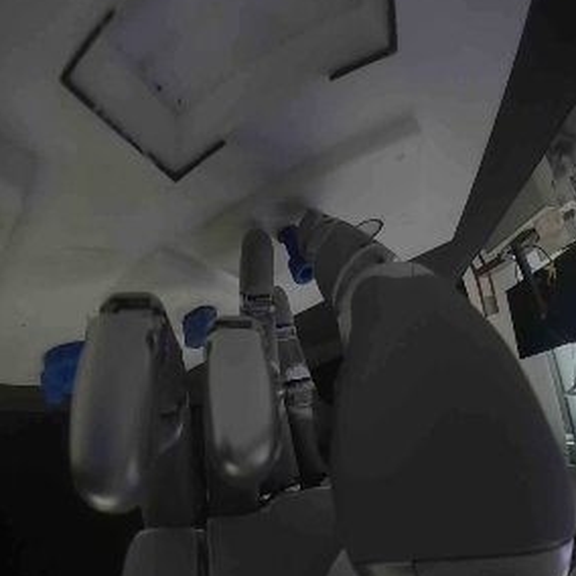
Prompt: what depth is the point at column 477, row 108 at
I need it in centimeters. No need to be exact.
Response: 10 cm

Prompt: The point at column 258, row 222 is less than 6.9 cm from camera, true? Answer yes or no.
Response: no

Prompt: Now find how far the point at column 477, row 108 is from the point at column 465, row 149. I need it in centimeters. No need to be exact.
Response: 3 cm

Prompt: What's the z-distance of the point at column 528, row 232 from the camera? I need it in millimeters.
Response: 884 mm

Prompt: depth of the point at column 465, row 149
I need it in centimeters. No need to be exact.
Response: 12 cm

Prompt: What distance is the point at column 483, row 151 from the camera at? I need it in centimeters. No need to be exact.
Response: 13 cm

